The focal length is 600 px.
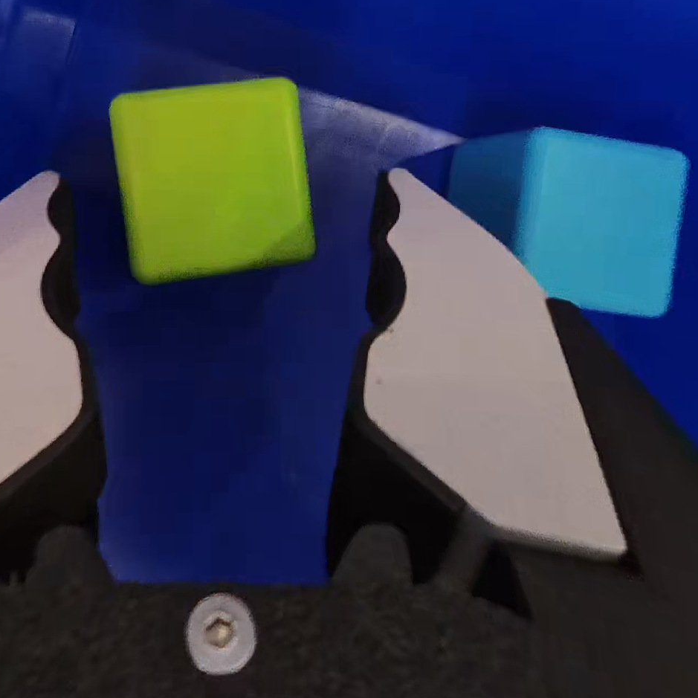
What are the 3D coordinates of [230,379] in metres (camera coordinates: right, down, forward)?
(-0.036, 0.008, 0.177)

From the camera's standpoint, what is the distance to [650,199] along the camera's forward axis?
0.157 m

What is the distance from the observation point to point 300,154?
0.127 meters

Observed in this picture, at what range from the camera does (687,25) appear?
0.132 meters

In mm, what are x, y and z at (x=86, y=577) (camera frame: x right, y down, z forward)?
(-25, 21, 58)

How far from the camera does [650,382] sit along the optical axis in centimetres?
20.1

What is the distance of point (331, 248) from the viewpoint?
0.178m

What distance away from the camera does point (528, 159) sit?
146mm

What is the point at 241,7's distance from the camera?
0.496 ft

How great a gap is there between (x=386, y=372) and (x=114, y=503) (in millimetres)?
124

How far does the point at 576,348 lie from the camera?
0.091m

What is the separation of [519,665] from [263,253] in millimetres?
91

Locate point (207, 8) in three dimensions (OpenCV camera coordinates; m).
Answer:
(-0.039, -0.095, 0.148)

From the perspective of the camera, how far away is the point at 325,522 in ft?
0.650
